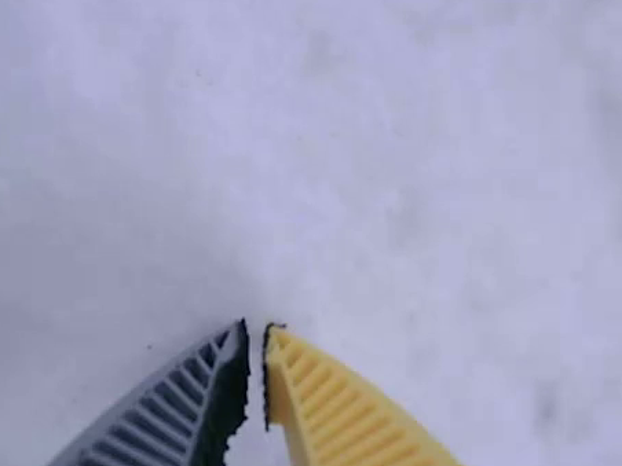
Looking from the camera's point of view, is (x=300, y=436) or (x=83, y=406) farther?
(x=83, y=406)

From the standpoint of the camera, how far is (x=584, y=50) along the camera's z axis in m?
0.109

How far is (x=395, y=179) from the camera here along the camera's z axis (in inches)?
4.60

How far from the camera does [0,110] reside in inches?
4.62

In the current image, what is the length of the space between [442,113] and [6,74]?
81 millimetres

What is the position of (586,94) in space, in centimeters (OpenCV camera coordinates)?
(4.8, -2.4, 11.1)

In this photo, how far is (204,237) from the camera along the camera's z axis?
122 millimetres

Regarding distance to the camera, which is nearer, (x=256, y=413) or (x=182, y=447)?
(x=182, y=447)

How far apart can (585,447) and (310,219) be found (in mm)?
75

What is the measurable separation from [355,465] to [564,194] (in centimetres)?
6.3

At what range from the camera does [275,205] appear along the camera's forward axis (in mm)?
120

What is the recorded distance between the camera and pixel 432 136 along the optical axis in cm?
11.4

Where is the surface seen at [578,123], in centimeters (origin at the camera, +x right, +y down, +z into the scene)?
(4.7, -1.9, 11.2)

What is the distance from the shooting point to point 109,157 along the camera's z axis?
119mm

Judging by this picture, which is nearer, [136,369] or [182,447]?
[182,447]

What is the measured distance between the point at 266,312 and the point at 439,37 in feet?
0.202

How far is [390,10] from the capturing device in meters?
0.108

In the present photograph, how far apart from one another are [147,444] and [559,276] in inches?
3.18

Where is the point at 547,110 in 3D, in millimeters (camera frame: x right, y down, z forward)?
(42, -22, 112)

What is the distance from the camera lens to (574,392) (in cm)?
12.7

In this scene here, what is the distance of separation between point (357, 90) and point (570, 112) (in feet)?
0.124
